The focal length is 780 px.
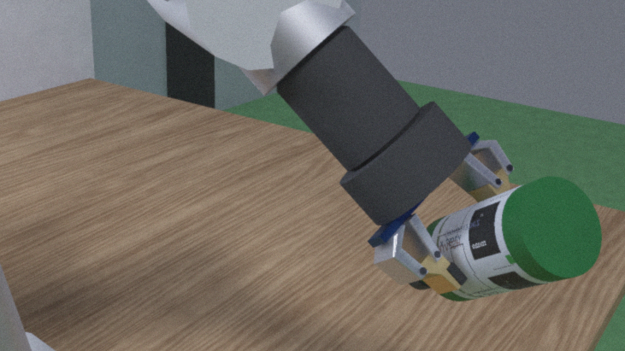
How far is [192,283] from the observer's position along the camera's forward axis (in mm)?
899

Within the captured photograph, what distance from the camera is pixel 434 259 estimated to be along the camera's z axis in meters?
0.472

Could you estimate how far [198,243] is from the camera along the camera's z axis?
3.250ft

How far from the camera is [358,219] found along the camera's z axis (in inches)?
42.63

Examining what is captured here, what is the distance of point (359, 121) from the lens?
0.466m

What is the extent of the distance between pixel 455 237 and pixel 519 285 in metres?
0.048

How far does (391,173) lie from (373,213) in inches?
1.35

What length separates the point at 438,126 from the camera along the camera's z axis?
0.469 metres

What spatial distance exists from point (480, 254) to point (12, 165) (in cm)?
93.6

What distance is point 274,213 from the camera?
108.8 cm

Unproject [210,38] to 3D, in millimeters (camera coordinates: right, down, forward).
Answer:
(-57, -77, 438)

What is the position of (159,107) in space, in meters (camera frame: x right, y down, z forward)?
(-0.297, -0.133, 1.513)

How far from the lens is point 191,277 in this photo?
0.912m

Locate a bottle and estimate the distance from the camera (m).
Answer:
[519,239], 0.429 m
